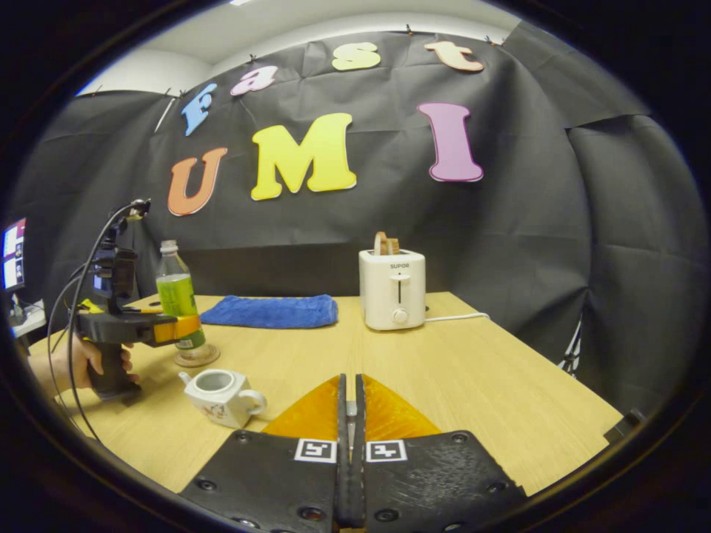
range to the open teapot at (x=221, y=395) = 15.4 cm
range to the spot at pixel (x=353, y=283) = 68.7 cm
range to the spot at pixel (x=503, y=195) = 55.2 cm
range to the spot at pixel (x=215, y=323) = 46.8 cm
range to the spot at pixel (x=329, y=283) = 69.5 cm
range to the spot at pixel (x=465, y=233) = 61.4 cm
